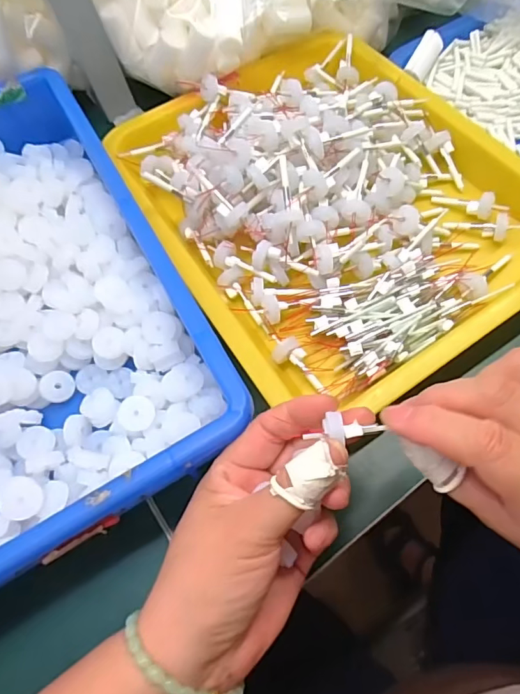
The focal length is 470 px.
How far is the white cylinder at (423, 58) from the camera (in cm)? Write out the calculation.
Endpoints: (438, 33), (413, 76)
Real size ≈ 4.6 cm
Apparent size = √((438 − 413)² + (76 − 33)²) = 50 px
Depth = focal length × real size ÷ apparent size = 470 × 4.6 ÷ 50 = 43.2 cm
